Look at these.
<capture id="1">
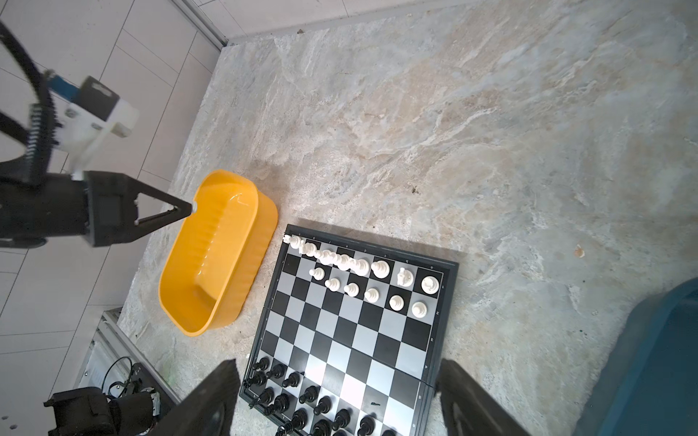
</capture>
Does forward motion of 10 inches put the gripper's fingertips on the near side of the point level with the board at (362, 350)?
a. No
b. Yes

a

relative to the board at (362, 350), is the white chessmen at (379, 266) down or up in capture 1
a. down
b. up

b

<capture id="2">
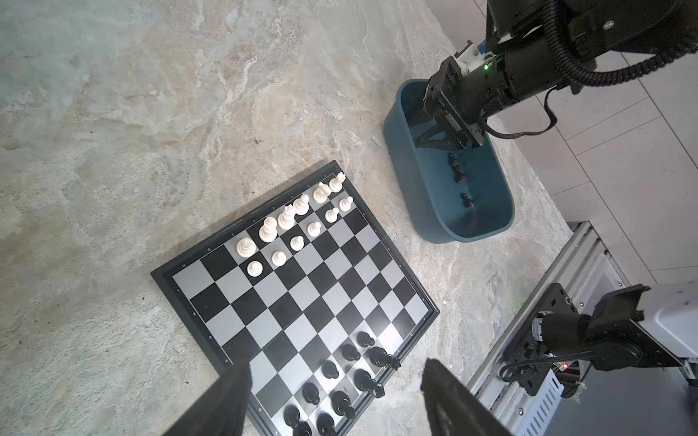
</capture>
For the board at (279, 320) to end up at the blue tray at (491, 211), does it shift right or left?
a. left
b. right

b

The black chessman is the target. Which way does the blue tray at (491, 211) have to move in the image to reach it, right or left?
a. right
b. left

b

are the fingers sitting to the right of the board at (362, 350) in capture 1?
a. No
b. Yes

a

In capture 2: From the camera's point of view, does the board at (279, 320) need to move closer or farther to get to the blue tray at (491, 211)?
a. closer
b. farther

b

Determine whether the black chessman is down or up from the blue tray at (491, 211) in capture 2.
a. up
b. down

b

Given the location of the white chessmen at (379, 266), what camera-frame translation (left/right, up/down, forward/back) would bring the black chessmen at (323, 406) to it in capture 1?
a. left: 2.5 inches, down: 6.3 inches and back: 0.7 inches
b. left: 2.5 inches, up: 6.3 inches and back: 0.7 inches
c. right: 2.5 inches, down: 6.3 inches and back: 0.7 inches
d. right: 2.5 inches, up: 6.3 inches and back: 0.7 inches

d

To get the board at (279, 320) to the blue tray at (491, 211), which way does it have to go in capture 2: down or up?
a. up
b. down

a

